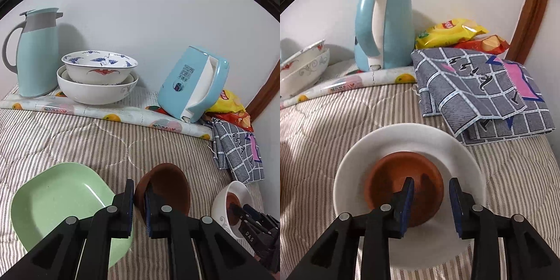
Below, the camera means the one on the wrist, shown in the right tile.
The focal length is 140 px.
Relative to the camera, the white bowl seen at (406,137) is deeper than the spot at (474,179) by 2.5 cm.
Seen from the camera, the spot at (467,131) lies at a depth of 18.8 cm.
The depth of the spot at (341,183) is 9.7 cm.
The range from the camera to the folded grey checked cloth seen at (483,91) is 19.9 cm.
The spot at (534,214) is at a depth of 12.8 cm.
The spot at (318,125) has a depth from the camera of 20.1 cm.
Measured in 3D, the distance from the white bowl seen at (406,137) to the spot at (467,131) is 10.0 cm.
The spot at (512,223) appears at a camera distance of 5.5 cm.
